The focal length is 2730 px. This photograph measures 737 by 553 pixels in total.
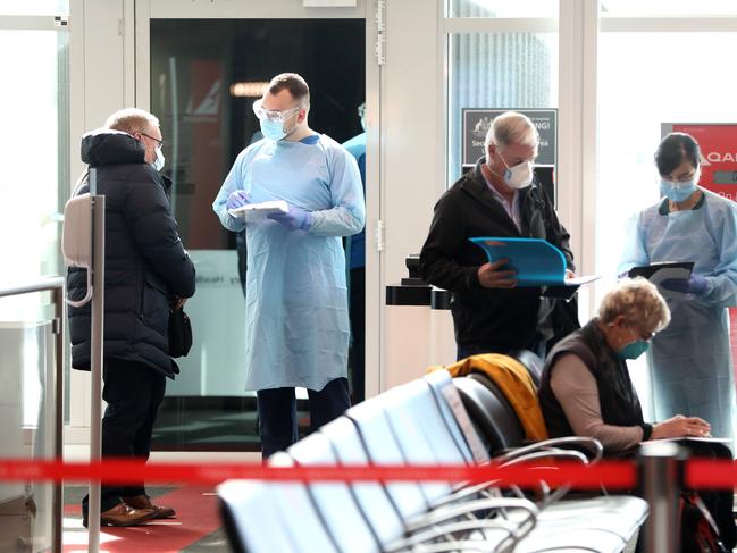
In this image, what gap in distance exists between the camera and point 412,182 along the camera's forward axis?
14.9m

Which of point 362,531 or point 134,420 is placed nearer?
point 362,531

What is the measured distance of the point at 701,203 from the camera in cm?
1200

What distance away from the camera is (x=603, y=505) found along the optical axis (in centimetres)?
866

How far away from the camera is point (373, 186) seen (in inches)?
588

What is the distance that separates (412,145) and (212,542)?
159 inches

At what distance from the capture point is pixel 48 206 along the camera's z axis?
606 inches

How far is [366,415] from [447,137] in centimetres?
827

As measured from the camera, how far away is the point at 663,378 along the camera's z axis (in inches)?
478

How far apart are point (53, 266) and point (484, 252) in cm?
614

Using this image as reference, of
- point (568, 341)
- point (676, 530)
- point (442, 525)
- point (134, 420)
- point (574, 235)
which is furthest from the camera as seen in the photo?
point (574, 235)

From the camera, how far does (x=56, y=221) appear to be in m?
15.4

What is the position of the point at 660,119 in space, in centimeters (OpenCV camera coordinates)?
(157, -84, 1467)

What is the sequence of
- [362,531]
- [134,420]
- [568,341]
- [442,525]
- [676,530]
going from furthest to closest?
[134,420], [568,341], [442,525], [362,531], [676,530]

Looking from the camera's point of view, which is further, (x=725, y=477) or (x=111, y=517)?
(x=111, y=517)

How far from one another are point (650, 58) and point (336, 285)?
293 centimetres

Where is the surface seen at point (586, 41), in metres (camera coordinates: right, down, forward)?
(1.17, -1.26, 14.63)

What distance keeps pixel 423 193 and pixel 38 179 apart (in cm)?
223

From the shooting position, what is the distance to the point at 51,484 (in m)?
9.79

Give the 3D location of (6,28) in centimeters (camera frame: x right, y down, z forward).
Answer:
(-203, -139, 1535)

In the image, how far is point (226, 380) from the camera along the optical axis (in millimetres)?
15403

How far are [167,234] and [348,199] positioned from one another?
1275 mm
